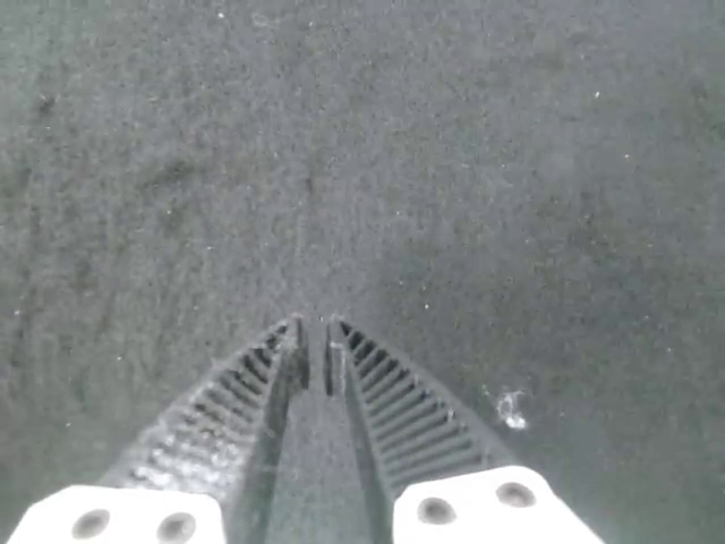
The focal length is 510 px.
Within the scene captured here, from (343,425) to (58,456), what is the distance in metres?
0.090

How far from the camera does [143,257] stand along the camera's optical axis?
165mm

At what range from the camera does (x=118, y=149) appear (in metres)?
0.171

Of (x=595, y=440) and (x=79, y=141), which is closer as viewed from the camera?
(x=595, y=440)

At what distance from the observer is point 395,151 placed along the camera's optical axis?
160mm

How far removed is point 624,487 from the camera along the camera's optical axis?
13.9 cm

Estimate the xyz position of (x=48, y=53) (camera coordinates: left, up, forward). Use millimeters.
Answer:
(107, 73, 178)

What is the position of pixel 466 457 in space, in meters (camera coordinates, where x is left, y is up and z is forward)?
(-0.018, -0.032, 0.085)

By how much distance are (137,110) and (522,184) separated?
0.415 ft

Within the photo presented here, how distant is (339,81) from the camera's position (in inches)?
6.50

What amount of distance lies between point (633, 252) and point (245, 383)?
0.115 metres

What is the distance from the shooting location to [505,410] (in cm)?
14.6

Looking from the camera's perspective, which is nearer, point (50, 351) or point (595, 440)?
point (595, 440)

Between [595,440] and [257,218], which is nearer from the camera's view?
[595,440]

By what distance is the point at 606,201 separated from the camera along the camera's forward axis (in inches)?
5.93

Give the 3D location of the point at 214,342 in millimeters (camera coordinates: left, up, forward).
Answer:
(44, -24, 158)

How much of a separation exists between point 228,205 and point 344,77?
0.182 ft

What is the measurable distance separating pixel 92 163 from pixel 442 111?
0.115m

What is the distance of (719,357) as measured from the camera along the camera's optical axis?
141mm

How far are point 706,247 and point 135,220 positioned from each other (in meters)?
0.172

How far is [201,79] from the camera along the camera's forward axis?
170 mm
